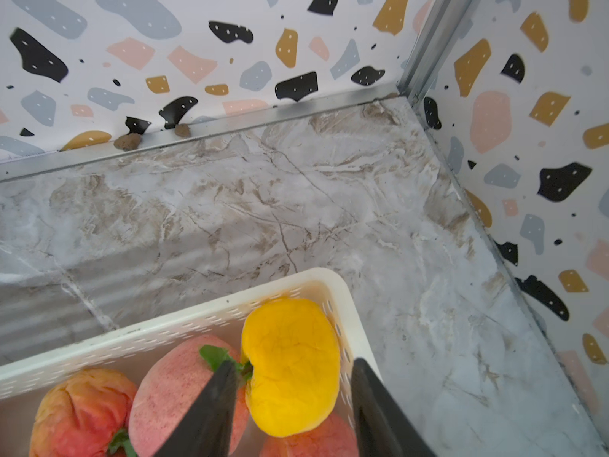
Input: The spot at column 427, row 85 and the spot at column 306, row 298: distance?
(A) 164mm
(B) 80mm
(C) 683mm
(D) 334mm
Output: (D)
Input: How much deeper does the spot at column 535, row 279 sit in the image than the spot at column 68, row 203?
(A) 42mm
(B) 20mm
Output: (A)
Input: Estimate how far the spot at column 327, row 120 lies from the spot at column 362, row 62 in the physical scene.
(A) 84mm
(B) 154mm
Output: (A)
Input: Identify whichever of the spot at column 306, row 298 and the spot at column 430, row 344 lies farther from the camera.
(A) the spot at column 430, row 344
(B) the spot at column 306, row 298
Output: (A)
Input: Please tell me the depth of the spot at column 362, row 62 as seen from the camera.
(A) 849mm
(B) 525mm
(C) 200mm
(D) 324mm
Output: (D)
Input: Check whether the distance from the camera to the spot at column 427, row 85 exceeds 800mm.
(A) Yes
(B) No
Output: (B)
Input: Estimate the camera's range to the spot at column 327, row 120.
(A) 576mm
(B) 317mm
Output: (B)
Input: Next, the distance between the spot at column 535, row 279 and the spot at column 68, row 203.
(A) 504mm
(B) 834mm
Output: (A)
